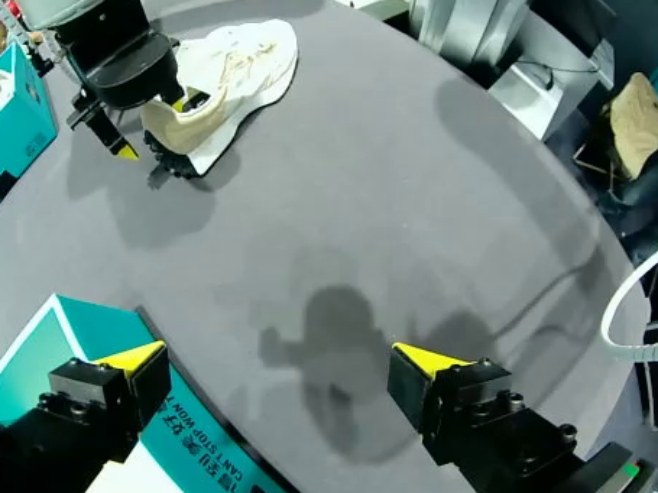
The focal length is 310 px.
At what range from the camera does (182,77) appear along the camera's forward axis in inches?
12.07

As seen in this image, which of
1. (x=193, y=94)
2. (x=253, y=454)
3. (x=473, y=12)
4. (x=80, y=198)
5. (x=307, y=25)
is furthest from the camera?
(x=473, y=12)

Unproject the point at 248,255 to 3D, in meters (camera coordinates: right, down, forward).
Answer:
(-0.090, 0.010, 0.333)

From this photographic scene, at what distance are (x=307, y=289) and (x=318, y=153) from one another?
0.557ft

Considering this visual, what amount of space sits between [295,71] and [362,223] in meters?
0.26

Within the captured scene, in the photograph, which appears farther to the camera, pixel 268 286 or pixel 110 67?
pixel 268 286

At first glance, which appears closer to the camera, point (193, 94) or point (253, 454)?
point (253, 454)

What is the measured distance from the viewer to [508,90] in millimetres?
726

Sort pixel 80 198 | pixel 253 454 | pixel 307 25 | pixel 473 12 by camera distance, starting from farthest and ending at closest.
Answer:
pixel 473 12, pixel 307 25, pixel 80 198, pixel 253 454

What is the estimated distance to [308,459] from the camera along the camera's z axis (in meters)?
0.27

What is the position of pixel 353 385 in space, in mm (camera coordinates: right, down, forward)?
(29, 146, 300)

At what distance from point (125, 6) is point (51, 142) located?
0.43 m

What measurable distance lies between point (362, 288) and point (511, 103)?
782 millimetres

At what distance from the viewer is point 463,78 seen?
43.2 cm

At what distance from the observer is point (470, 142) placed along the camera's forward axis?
1.290 ft

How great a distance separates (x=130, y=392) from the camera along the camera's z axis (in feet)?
0.22

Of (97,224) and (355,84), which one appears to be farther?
(355,84)

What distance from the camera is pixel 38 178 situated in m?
0.35

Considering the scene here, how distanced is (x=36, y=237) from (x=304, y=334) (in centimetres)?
44.4

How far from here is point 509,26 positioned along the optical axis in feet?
1.80

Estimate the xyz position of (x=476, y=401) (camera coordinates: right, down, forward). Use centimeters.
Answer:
(4.2, 4.3, 7.1)

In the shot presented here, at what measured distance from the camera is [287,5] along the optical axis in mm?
475

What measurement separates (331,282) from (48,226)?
0.44 metres
